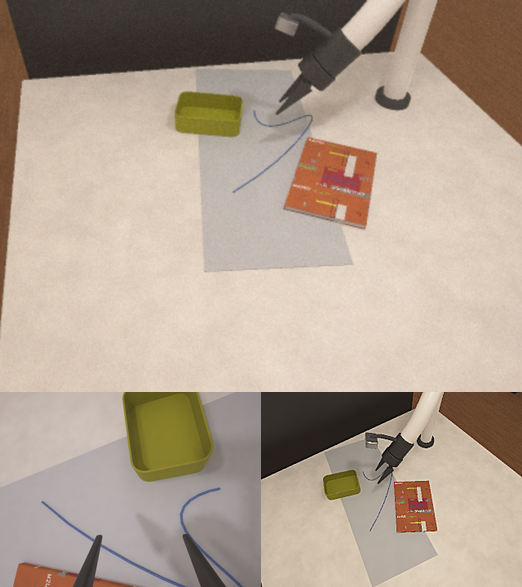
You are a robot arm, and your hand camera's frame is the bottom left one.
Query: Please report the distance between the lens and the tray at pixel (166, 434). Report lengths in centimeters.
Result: about 26.0 cm
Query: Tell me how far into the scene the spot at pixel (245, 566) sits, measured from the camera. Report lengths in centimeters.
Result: about 19.6 cm
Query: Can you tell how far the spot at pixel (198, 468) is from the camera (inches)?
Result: about 8.7 in
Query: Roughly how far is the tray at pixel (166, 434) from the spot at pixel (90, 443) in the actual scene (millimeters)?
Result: about 141 mm
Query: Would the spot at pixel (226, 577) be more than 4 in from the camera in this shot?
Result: yes
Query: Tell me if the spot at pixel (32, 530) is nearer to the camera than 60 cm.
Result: yes
